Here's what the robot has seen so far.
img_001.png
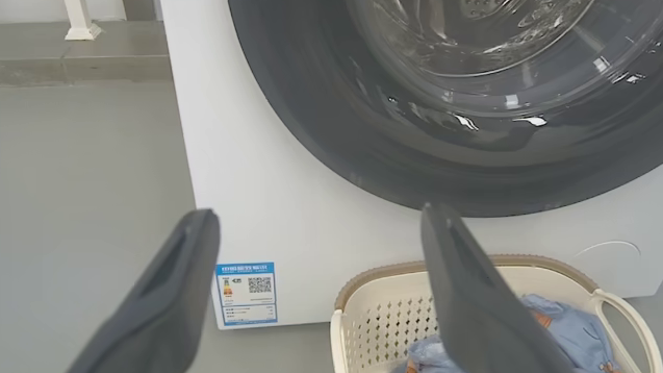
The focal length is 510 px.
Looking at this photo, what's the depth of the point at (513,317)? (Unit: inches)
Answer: 3.1
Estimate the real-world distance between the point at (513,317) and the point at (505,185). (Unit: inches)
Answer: 17.2
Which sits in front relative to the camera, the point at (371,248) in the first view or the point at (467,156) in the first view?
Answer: point at (467,156) in the first view
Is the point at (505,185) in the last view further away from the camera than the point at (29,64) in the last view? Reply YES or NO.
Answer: NO
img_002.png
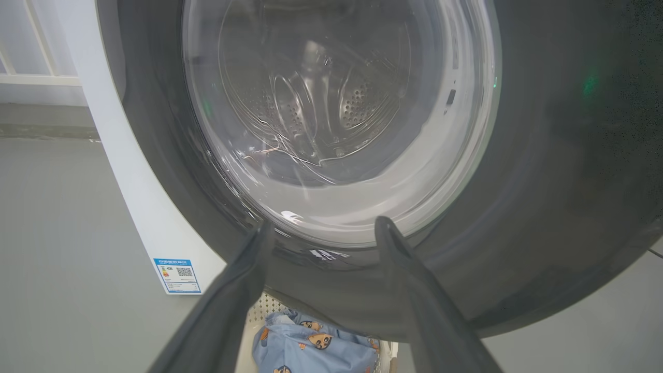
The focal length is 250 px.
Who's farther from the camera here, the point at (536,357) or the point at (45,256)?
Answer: point at (45,256)
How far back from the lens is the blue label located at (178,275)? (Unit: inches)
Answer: 19.2
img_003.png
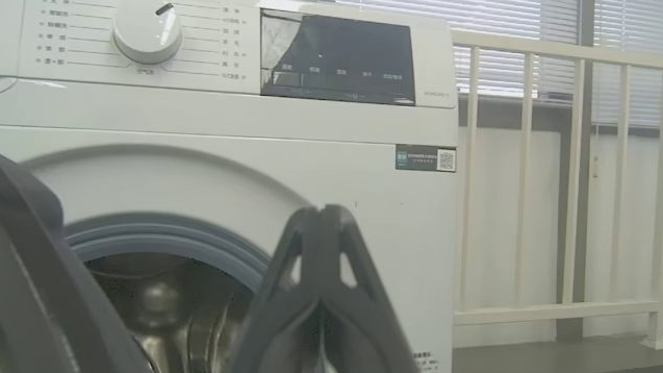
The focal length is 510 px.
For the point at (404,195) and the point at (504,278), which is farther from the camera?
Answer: point at (504,278)
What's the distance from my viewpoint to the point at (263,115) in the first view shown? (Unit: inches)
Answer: 17.9
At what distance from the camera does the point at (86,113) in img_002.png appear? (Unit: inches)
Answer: 41.4
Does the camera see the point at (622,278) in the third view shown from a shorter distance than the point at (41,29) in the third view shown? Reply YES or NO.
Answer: NO
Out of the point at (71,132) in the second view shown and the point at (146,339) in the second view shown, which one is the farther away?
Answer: point at (71,132) in the second view shown
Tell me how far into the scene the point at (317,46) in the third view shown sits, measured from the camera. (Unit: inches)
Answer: 17.9
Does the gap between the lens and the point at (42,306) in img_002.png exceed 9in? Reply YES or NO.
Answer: YES
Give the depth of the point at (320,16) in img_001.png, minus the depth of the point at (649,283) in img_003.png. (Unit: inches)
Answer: -45.9
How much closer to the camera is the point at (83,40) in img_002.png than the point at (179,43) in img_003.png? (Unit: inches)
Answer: 5.4
